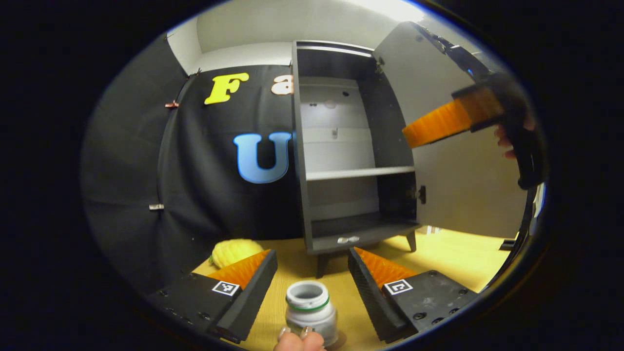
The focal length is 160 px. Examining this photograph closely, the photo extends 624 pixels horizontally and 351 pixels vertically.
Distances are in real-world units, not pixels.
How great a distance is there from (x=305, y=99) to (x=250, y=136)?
378mm

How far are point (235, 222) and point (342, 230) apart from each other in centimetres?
57.6

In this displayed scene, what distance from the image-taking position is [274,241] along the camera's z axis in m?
0.750

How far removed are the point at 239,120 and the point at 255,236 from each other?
74.9cm

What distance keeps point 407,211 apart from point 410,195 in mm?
70

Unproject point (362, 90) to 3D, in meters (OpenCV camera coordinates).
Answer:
(0.278, -0.517, 0.672)

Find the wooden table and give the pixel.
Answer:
(453, 255)

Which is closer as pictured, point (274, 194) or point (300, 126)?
point (300, 126)

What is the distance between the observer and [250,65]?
849mm

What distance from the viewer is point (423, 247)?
1.383ft

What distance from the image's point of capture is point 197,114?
0.721 metres

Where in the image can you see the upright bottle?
(311,312)

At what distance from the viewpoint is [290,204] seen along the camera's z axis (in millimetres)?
816

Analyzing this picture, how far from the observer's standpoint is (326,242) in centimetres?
40.4

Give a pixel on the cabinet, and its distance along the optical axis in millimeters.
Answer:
(351, 155), 672 millimeters

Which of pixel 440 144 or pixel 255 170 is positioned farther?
pixel 255 170

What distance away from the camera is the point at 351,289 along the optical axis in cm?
30.8

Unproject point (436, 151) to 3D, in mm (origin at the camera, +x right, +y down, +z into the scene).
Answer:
(344, -81, 320)

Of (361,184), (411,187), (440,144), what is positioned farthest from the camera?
(361,184)

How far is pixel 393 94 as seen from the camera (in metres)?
0.439
